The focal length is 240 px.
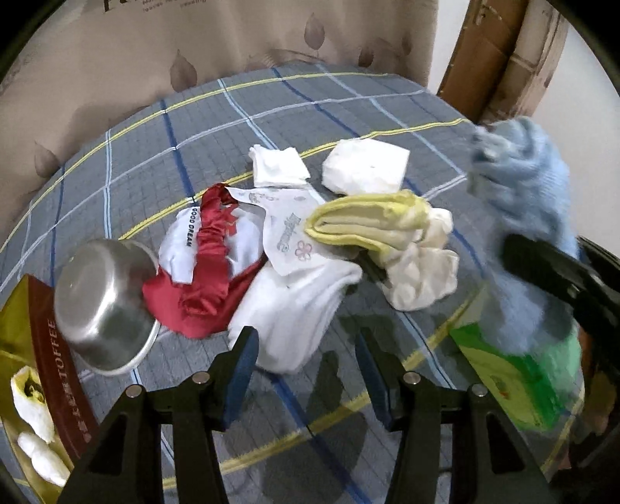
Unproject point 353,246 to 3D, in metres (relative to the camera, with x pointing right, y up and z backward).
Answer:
(0.033, 0.014, -0.162)

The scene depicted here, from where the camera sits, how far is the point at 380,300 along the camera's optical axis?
17.2 centimetres

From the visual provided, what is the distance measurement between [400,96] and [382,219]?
0.391 meters

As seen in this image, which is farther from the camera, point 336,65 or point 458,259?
point 336,65

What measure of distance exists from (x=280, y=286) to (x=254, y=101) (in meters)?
0.307

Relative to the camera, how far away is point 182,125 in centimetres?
25.9

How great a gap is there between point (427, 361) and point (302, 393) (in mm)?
96

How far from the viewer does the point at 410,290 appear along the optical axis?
0.520ft

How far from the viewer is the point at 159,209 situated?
7.83 inches

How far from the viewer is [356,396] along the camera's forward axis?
0.464ft

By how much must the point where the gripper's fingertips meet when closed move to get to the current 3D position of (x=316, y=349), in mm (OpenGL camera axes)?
(8, -20, -24)

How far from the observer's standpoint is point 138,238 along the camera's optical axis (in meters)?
0.185

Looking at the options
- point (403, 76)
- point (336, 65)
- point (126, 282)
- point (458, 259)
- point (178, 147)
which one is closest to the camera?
point (126, 282)

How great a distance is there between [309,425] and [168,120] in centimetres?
40.8

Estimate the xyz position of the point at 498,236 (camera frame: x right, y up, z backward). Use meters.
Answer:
(0.081, 0.013, -0.076)

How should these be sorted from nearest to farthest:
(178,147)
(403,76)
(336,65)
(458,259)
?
1. (458,259)
2. (178,147)
3. (336,65)
4. (403,76)

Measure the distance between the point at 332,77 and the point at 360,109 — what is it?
14.1 cm

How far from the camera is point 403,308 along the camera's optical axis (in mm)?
162

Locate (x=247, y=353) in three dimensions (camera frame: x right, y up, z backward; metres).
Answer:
(-0.026, -0.038, -0.099)

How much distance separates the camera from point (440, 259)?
6.16 inches

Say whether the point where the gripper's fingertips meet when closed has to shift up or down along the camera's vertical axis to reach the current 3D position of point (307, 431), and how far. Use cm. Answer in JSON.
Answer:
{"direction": "down", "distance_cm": 7.3}

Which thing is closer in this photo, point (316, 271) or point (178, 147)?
point (316, 271)

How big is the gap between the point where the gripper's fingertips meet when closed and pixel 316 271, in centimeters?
3.7

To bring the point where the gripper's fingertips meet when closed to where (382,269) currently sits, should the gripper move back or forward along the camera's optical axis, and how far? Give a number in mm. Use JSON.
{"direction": "forward", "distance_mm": 53}

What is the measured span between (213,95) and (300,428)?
1.434 feet

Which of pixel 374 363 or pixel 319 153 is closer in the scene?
pixel 374 363

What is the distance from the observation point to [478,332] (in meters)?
0.126
